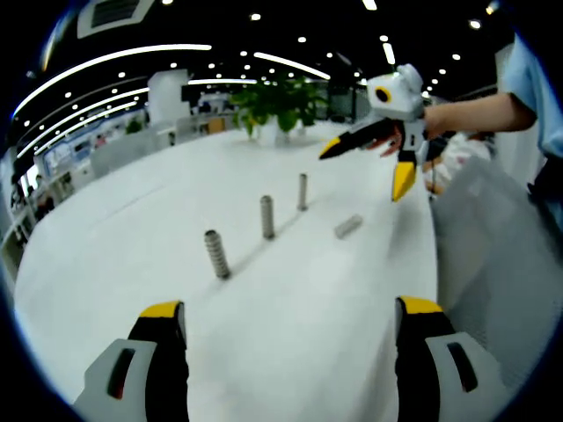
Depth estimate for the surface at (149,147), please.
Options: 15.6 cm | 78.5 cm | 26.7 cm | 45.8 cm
78.5 cm

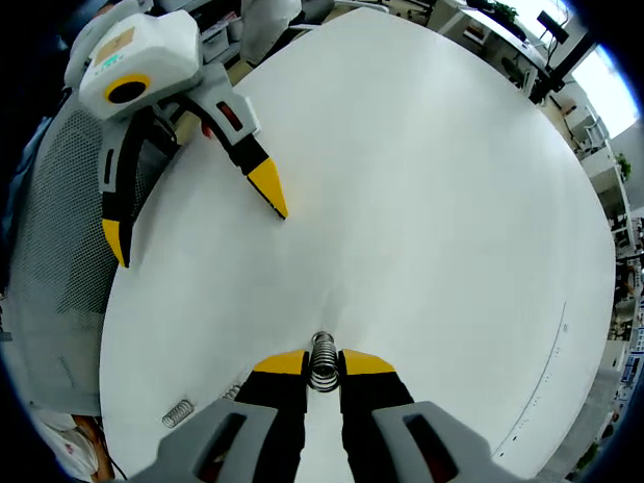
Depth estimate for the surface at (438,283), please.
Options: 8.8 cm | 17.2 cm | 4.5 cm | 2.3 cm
17.2 cm

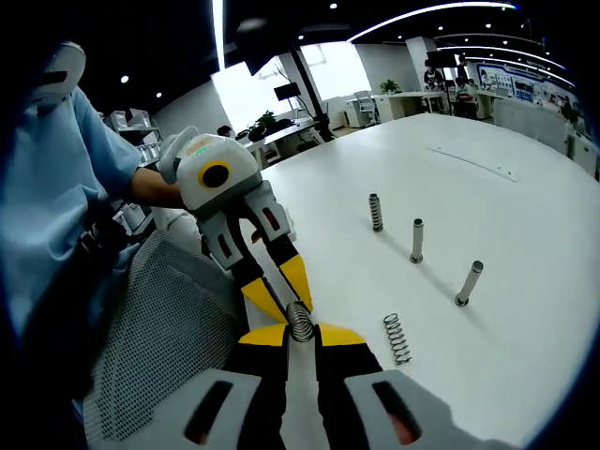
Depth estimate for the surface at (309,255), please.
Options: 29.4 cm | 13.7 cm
29.4 cm

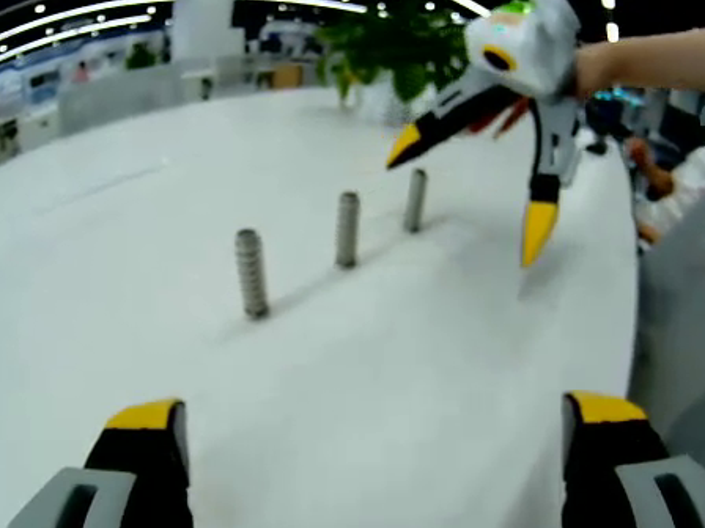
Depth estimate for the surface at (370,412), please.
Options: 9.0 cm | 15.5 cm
15.5 cm

